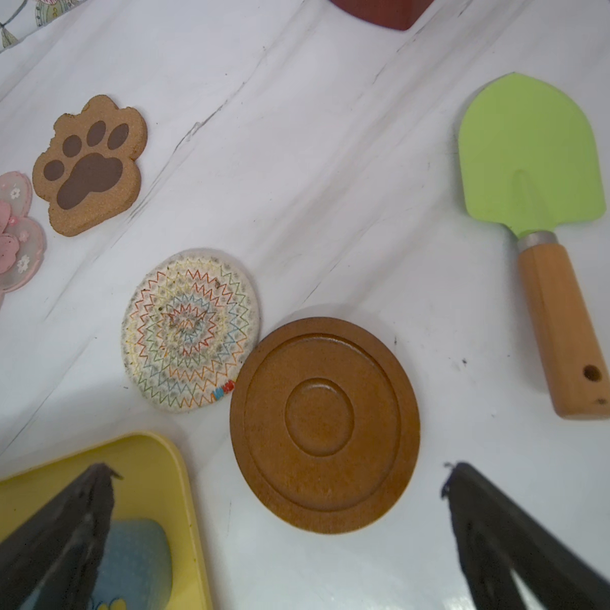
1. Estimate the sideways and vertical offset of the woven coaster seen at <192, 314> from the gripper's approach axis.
Left by 2.2 inches / down by 1.4 inches.
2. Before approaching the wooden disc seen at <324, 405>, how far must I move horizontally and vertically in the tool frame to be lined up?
Right by 1.2 inches / down by 2.4 inches.
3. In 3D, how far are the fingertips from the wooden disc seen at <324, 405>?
~4.5 inches.
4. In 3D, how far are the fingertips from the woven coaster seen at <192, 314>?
~6.3 inches.
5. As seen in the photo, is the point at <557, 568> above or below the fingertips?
Below.
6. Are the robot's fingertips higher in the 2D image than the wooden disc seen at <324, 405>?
No.
